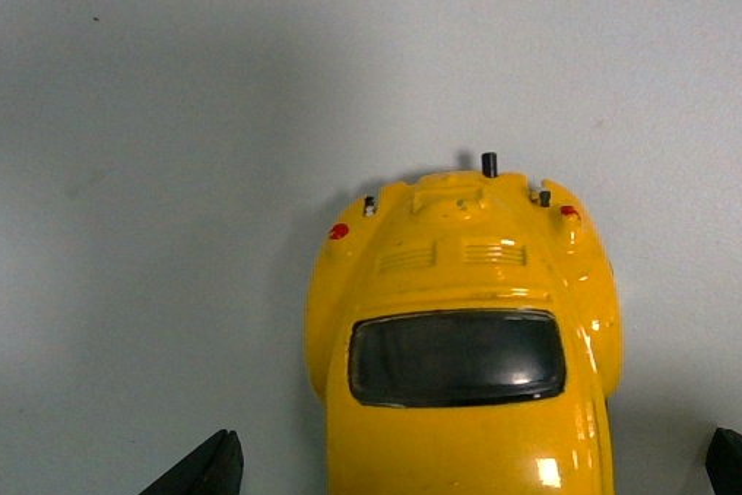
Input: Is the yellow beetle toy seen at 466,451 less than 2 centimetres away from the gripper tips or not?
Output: No
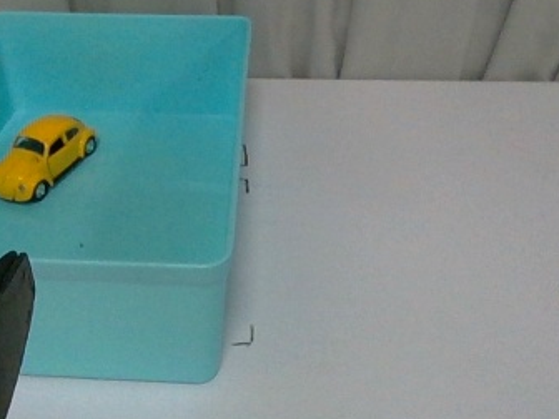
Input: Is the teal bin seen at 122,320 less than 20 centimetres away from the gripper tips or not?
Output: No
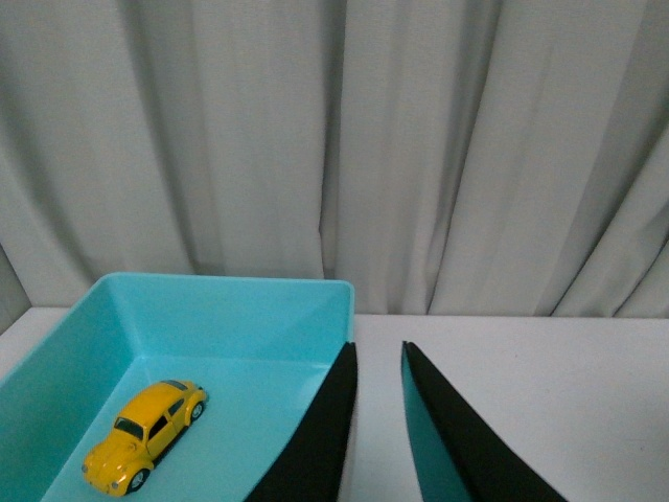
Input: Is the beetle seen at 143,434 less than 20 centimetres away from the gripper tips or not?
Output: No
